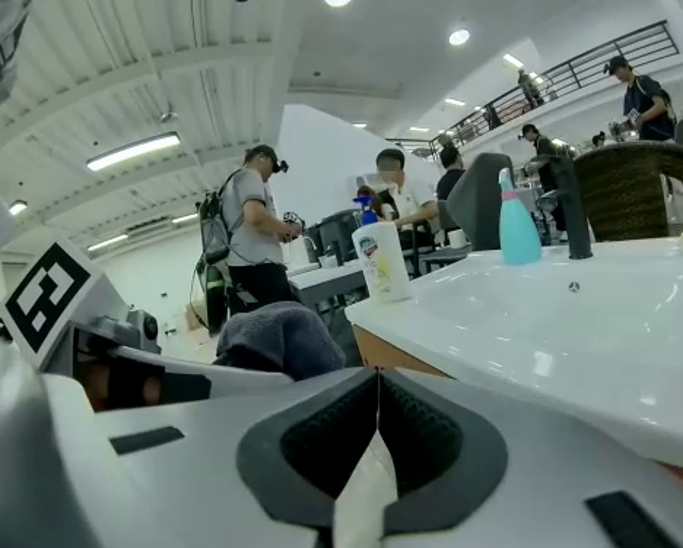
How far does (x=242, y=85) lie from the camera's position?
1940 millimetres

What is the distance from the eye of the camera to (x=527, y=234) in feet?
1.06

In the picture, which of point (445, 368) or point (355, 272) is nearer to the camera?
point (445, 368)

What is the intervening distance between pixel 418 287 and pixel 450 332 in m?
0.22

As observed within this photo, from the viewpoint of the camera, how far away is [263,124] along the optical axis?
8.696ft

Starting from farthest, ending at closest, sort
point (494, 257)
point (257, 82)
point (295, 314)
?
point (257, 82)
point (494, 257)
point (295, 314)

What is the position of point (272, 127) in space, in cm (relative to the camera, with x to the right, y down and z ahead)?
(-100.0, -194.1, 264.3)

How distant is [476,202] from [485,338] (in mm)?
730

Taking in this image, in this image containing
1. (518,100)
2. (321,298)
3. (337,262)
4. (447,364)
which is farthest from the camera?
(518,100)

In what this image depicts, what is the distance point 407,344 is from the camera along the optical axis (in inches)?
9.55

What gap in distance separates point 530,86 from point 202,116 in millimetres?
6484

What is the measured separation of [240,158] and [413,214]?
315.5 cm

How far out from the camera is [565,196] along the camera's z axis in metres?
0.23

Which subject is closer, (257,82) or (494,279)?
(494,279)

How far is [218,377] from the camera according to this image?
102 millimetres

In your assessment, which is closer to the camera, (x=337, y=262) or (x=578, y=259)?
(x=578, y=259)

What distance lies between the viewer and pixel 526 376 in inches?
4.60

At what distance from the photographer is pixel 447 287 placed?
377 millimetres

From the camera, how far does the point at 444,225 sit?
164.3cm

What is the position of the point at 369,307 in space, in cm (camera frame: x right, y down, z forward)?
(5.1, 6.2, 39.9)

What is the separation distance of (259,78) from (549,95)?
5.77 m

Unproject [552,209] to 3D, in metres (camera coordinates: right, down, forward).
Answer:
(0.307, -0.094, 0.226)

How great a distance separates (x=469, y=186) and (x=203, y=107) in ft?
9.93
